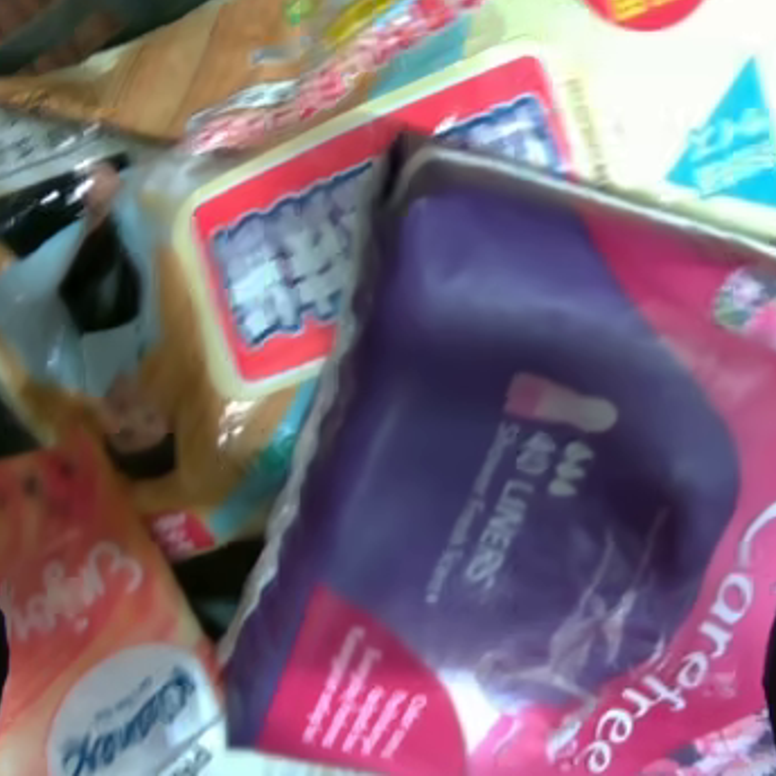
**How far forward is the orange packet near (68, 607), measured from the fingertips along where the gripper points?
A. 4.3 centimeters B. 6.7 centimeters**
A

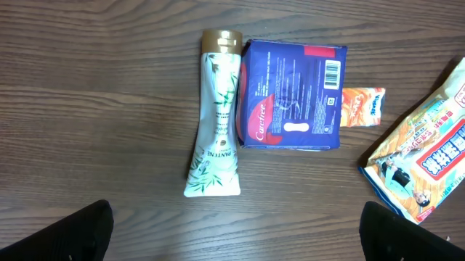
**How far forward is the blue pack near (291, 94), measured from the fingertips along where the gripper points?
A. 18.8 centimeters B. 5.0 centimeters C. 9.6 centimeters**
A

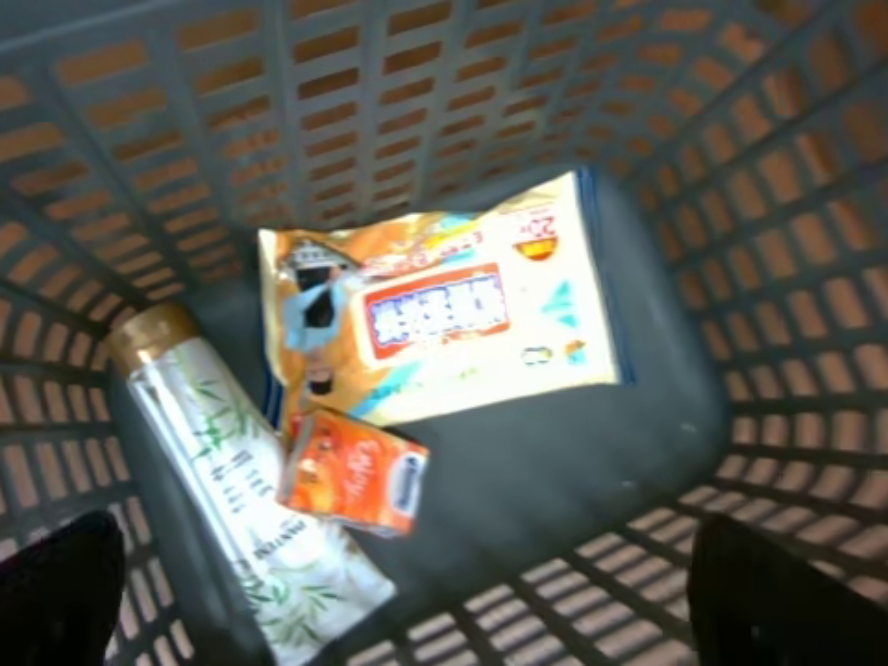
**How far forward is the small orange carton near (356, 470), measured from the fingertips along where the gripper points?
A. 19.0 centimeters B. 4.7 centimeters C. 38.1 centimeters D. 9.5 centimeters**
A

